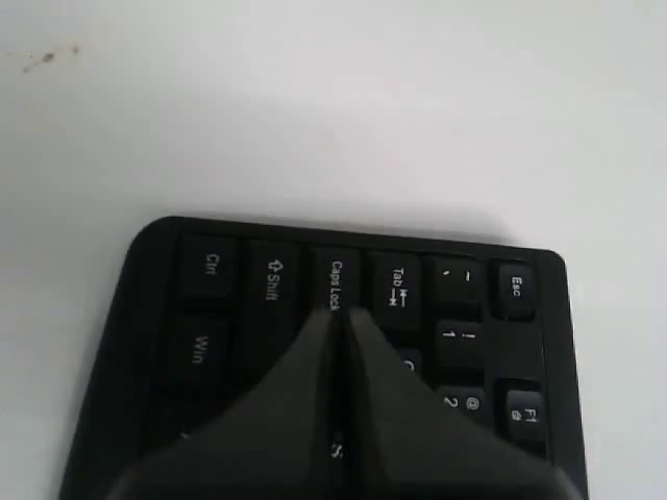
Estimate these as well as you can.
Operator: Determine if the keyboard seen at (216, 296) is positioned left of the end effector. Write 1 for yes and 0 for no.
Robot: 1
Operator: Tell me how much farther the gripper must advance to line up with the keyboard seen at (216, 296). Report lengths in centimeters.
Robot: 3.1
